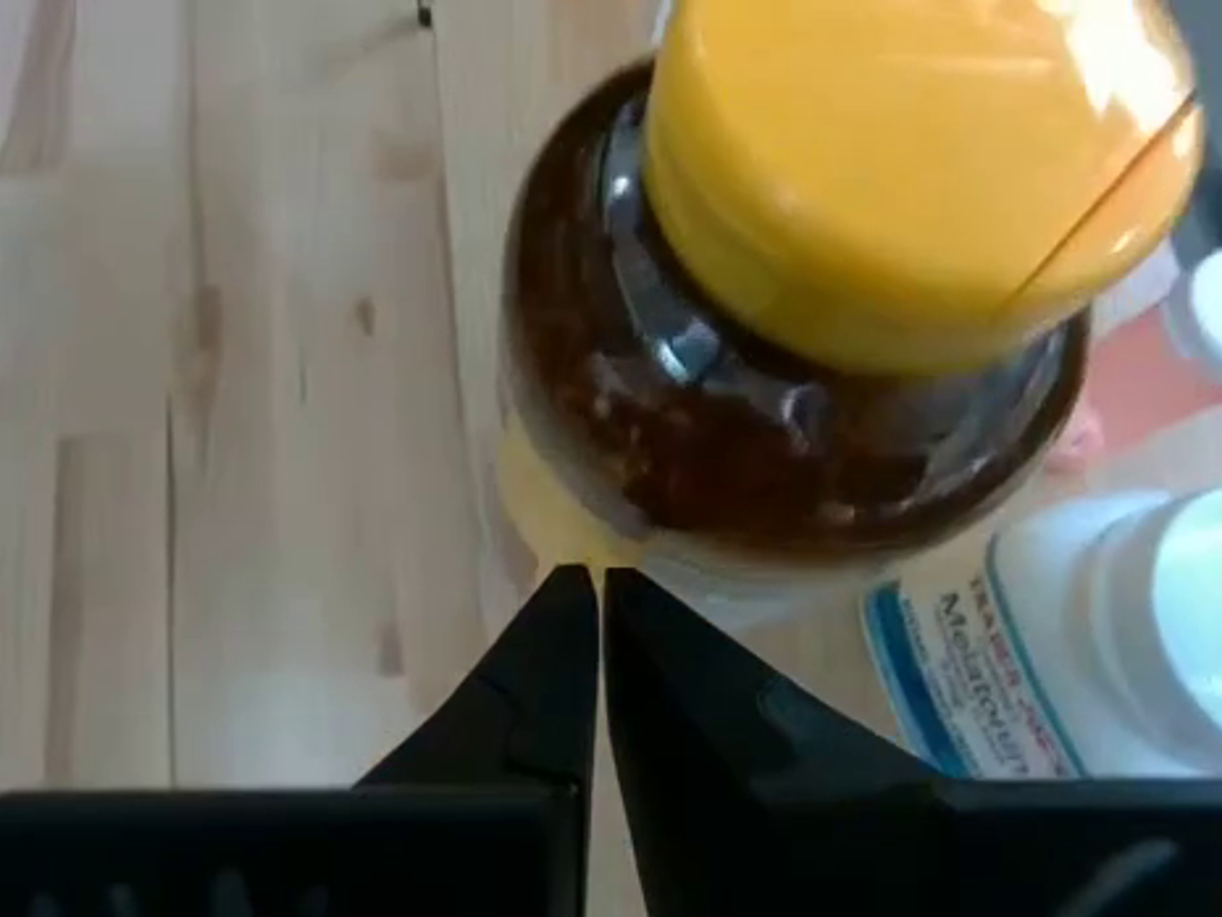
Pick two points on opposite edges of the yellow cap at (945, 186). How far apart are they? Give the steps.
Actual span ≈ 4.7 cm
Edge pixels: (647, 186), (1191, 186)
Apparent span = 1191 - 647 = 544 px
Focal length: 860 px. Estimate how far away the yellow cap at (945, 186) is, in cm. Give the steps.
Distance from the camera = focal length × actual span / apparent span = 860 × 4.7 / 544 = 7.4 cm
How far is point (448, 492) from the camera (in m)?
0.35
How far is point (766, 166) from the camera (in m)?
0.07
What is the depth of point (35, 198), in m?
0.38
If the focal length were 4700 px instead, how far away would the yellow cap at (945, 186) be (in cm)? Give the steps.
Distance from the camera = focal length × actual span / apparent span = 4700 × 4.7 / 544 = 40.6 cm
